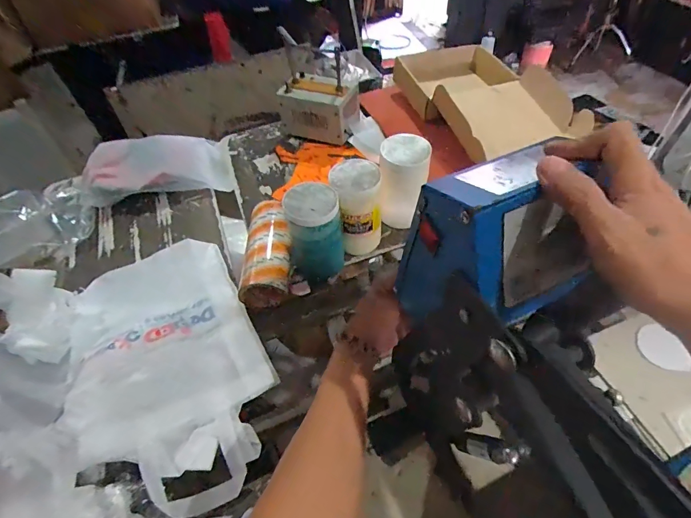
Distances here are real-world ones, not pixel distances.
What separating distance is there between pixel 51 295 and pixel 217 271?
268 mm

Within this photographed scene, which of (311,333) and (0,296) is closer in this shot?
(0,296)

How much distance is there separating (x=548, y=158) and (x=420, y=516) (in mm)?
477

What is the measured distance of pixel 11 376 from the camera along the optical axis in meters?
0.630

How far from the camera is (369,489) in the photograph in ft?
1.730

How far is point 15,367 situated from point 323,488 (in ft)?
1.910

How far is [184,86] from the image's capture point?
1393 mm

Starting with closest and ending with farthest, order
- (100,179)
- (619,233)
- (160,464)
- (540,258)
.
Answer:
(619,233) → (540,258) → (160,464) → (100,179)

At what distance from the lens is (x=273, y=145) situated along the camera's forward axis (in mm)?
1019

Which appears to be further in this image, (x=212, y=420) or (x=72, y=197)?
(x=72, y=197)

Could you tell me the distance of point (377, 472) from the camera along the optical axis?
0.537 meters

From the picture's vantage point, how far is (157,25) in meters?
1.394

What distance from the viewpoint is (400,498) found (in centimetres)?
52.0

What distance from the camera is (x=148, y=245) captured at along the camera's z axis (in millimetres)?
831

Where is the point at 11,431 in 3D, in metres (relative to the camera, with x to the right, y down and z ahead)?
(-0.375, 0.194, 0.436)

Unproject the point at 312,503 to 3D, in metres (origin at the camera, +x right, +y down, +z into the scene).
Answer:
(-0.030, 0.224, 0.356)

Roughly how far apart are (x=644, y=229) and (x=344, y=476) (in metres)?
0.328

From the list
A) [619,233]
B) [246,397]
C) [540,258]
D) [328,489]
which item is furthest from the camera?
[246,397]

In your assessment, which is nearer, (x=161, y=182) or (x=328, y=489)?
(x=328, y=489)

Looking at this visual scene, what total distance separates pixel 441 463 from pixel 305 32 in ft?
6.393

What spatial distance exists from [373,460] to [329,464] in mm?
190

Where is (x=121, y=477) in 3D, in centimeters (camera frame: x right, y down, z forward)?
(-29.2, 28.6, 50.8)

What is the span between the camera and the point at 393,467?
1.768 feet
